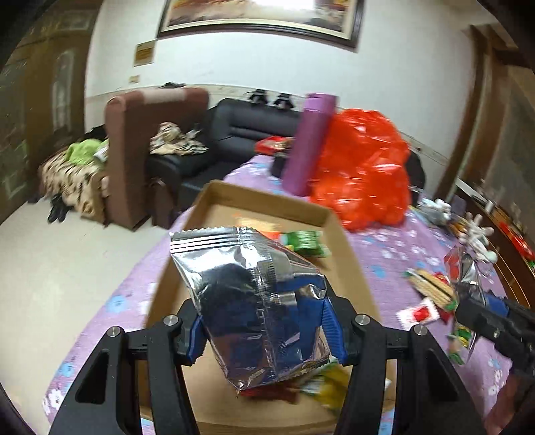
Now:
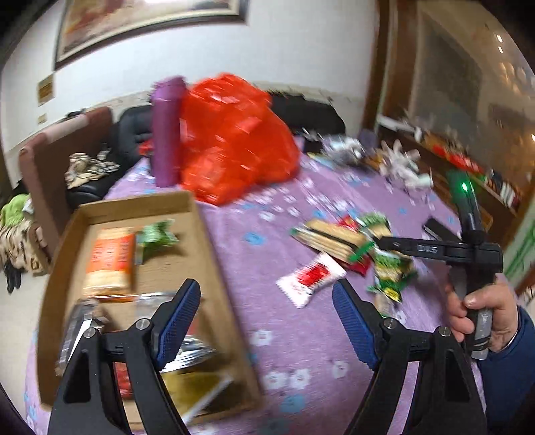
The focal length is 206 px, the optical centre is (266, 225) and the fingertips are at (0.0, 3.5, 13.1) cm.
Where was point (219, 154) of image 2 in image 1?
[359, 184]
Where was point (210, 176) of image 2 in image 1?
[346, 202]
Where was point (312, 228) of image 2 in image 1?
[421, 275]
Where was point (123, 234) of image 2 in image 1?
[269, 229]
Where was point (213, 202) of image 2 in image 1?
[346, 227]
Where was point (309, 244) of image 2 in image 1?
[417, 288]
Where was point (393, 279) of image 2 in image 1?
[467, 330]
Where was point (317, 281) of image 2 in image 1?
[424, 319]
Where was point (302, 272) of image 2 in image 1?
[415, 309]
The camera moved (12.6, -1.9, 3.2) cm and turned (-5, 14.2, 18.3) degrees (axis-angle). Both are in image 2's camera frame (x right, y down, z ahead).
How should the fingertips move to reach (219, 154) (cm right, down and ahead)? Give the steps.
In image 1: (359, 184)
Lens distortion: too large to triangulate
Depth by eye ≈ 32.5 cm
Right of the camera ≈ -7.9 cm
Down from the camera ≈ -11.9 cm
Offset = (right, down, depth) − fingertips = (-7.9, -11.9, 32.5) − (0.0, 3.5, 13.1) = (-7.9, -15.4, 19.4) cm
Would closing now pinch that exact spot? no
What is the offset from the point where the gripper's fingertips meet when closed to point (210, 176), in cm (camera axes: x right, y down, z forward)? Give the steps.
In image 1: (346, 202)
Lens distortion: too large to triangulate
Depth by eye ≈ 32.3 cm
Right of the camera ≈ -9.3 cm
Down from the camera ≈ -8.0 cm
Offset = (right, down, depth) − fingertips = (-9.3, -8.0, 32.3) − (0.0, 3.5, 13.1) = (-9.3, -11.5, 19.2) cm
Would closing now pinch that exact spot? no
